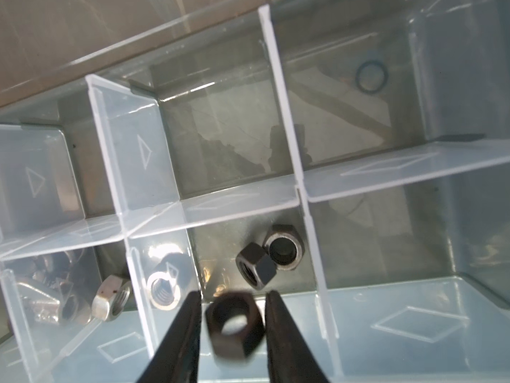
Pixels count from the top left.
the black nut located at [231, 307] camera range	90 mm
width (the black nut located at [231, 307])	19 mm
